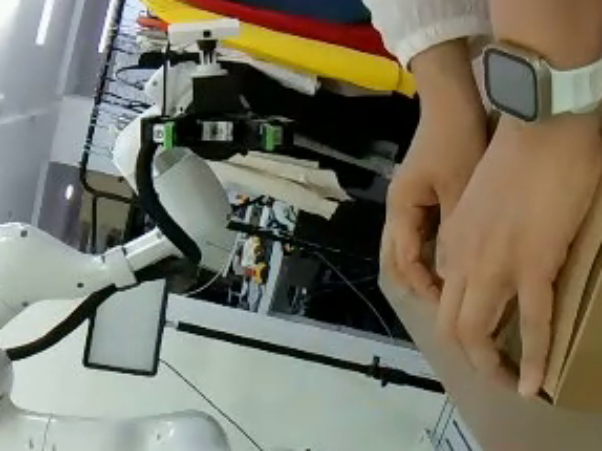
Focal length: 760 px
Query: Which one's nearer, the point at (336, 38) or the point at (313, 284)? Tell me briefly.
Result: The nearer one is the point at (336, 38).
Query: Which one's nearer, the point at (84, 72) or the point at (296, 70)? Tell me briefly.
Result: The nearer one is the point at (296, 70).
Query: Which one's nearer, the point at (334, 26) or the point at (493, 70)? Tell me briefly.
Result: The nearer one is the point at (493, 70).
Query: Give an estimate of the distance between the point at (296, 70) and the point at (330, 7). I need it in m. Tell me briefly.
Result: Straight line: 0.19 meters.
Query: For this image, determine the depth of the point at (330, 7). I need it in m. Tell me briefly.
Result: 1.93 meters or so.
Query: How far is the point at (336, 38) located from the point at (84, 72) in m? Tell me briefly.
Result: I'd say 4.96 meters.
